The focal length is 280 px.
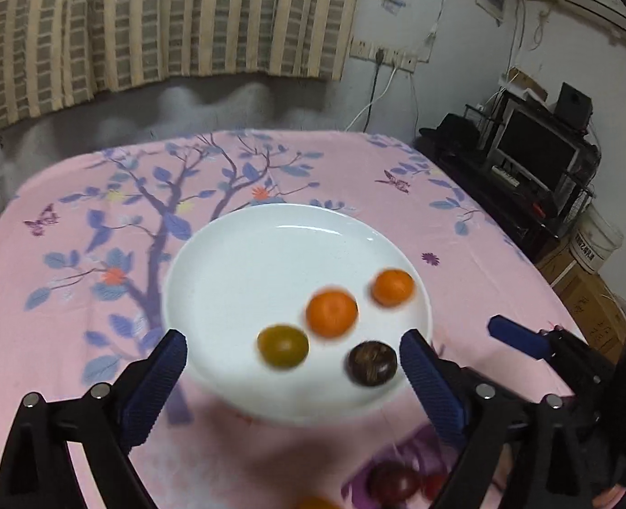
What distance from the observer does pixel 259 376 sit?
21.0cm

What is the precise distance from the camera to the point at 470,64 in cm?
99.2

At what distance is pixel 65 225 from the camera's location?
0.272m

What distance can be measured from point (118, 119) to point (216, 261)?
2.651 ft

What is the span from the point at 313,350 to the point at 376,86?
1.106m

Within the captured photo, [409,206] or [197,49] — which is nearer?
[409,206]

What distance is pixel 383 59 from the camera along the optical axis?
35.63 inches

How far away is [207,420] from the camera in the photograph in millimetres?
177

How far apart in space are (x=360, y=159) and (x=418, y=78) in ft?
2.782

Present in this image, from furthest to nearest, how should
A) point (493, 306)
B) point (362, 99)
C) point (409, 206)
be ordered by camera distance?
point (362, 99), point (409, 206), point (493, 306)

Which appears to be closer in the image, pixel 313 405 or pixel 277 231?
pixel 313 405

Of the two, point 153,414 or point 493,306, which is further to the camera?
point 493,306

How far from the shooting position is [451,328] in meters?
0.284

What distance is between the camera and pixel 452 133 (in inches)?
40.10

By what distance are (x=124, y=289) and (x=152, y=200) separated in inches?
5.90

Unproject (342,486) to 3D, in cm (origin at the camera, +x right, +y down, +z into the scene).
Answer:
(2.7, 17.6, 15.7)

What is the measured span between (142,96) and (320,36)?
60.1 cm

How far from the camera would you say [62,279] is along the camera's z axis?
0.728 feet

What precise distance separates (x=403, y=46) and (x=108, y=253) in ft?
4.061

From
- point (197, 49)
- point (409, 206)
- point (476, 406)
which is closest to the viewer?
point (476, 406)

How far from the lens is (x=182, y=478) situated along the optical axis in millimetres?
139

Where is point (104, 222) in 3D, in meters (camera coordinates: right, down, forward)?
(-0.275, -0.044, 0.293)

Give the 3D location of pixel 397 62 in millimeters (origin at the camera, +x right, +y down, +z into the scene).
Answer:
(370, -800, 932)
